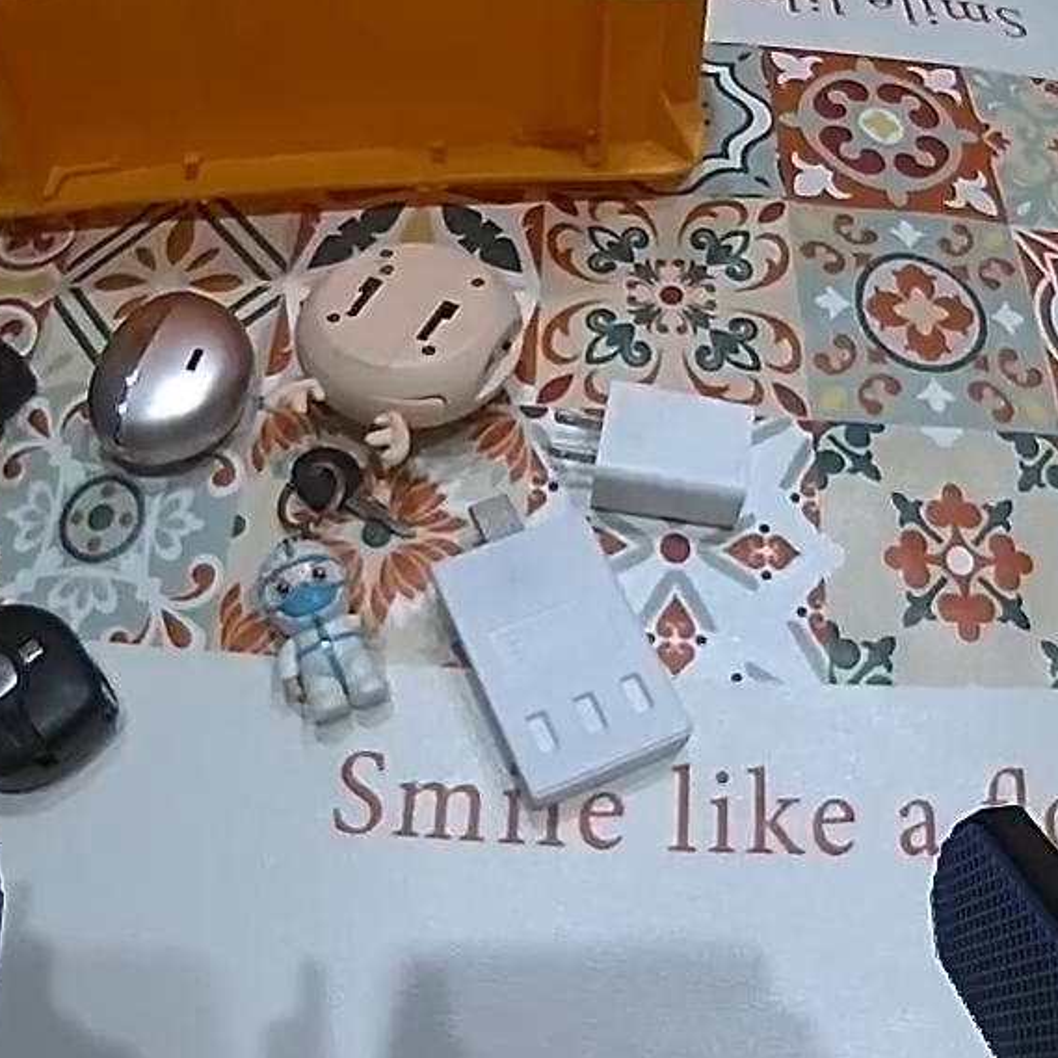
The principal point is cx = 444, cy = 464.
Q1. What are the camera-frame x, y, z coordinates of the white charger, in mm? The axes are x right, y up, z backward.
A1. (61, 12, -337)

Q2. Write the position of the white power strip relative to the camera as x, y, z, in mm, using the axes x right, y up, z backward.
A2. (27, -44, -313)

Q3. Give the 3D coordinates of the silver ball relative to the camera origin, in mm, with the axis convention x right, y up, z backward.
A3. (-92, 38, -355)

